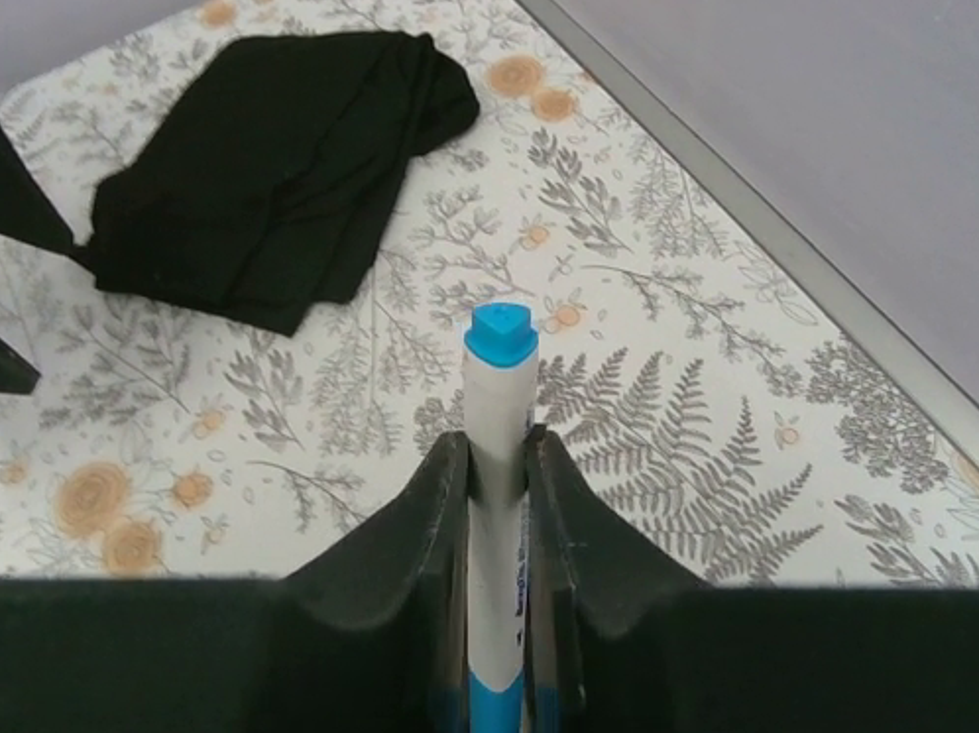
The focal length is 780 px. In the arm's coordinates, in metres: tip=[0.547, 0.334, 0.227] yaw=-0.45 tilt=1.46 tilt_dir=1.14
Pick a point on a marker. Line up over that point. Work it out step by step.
Marker: at (500, 342)
Spot straight below the gripper: (500, 449)
Error right in the picture: about 0.004 m
Error up in the picture: about 0.006 m
Picture right, in the arm's axes = (cos(yaw), sin(yaw)) = (cos(-0.45), sin(-0.45)) = (0.900, -0.435)
Picture up, in the arm's axes = (-sin(yaw), cos(yaw)) = (0.435, 0.900)
Move = error right * picture right + error up * picture up = 0.004 * (0.900, -0.435) + 0.006 * (0.435, 0.900) = (0.006, 0.004) m
New position = tip + move = (0.547, 0.334) + (0.006, 0.004) = (0.553, 0.338) m
Length of the move = sqrt(0.006^2 + 0.004^2) = 0.007 m
Lined up already (within 0.02 m)? 0.007 < 0.02, so yes
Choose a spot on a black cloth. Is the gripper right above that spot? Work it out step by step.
Black cloth: at (252, 209)
Spot straight below the gripper: (500, 449)
Error right in the picture: about -0.176 m
Error up in the picture: about 0.252 m
Picture right, in the arm's axes = (cos(yaw), sin(yaw)) = (cos(-0.45), sin(-0.45)) = (0.900, -0.435)
Picture up, in the arm's axes = (-sin(yaw), cos(yaw)) = (0.435, 0.900)
Move = error right * picture right + error up * picture up = -0.176 * (0.900, -0.435) + 0.252 * (0.435, 0.900) = (-0.049, 0.303) m
New position = tip + move = (0.547, 0.334) + (-0.049, 0.303) = (0.498, 0.637) m
Length of the move = sqrt((-0.049)^2 + 0.303^2) = 0.307 m
Lined up (within 0.02 m)? 0.307 >= 0.02, so no
